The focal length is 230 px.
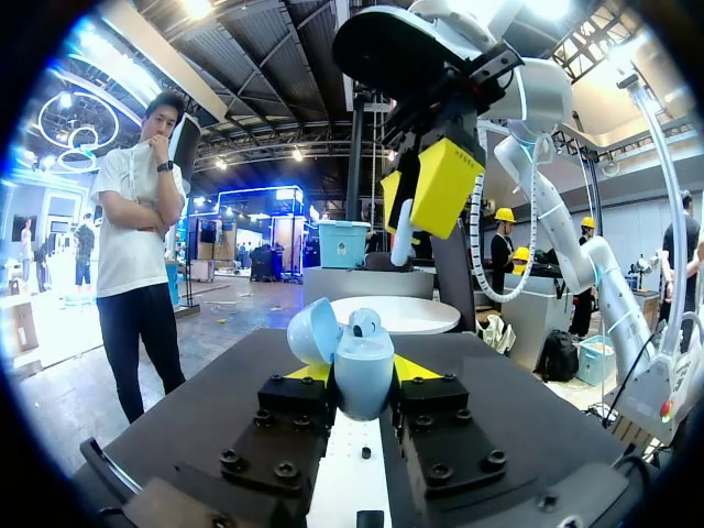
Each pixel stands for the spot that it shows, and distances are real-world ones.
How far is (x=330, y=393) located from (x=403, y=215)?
3.30 inches

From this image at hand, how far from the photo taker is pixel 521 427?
8.32 inches

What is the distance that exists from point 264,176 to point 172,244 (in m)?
4.48

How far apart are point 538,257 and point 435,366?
1.96 metres

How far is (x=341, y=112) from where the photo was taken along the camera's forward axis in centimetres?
455.7

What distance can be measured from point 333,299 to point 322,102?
4718mm

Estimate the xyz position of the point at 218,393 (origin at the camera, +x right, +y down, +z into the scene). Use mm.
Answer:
(-239, 205, 288)

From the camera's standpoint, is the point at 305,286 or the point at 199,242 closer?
the point at 305,286

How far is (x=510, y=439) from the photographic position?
0.639 feet

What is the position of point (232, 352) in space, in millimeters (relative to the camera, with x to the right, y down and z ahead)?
(-305, 196, 458)

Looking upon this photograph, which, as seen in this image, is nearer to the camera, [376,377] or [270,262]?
[376,377]

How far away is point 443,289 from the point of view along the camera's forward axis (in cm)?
130.4

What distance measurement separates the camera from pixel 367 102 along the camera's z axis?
2.79 m

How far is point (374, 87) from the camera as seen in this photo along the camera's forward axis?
5.05 inches

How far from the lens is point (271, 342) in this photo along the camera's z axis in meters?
0.55

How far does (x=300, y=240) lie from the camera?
6.13m

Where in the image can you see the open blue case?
(363,353)
